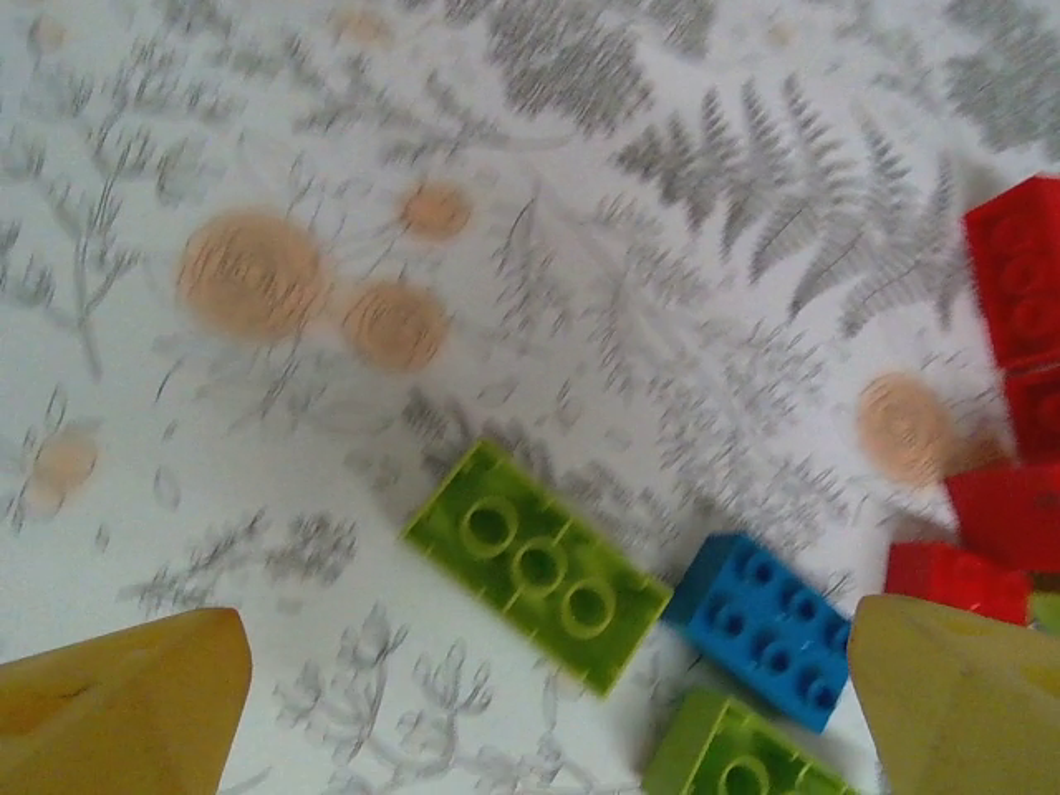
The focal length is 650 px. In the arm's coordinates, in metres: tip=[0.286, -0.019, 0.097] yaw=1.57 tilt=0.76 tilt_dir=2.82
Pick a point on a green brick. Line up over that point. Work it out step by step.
Green brick: pixel (729, 767)
Where the gripper would land: (458, 606)
Offset right in the image ≈ 0.066 m
Offset up in the image ≈ -0.040 m
Image right, in the arm's axes = (cos(yaw), sin(yaw)) = (cos(1.57), sin(1.57)) = (0.001, 1.000)
Image up, in the arm's axes = (-sin(yaw), cos(yaw)) = (-1.000, 0.001)
Move = offset right × image right + offset up × image up = 0.066 × (0.001, 1.000) + (-0.040) × (-1.000, 0.001) = (0.040, 0.066) m
New position = tip + move = (0.286, -0.019) + (0.040, 0.066) = (0.326, 0.047) m
Distance to move = √(0.040² + 0.066²) = 0.077 m
Lined up to begin with (within 0.02 m)? 0.077 ≥ 0.02, so no
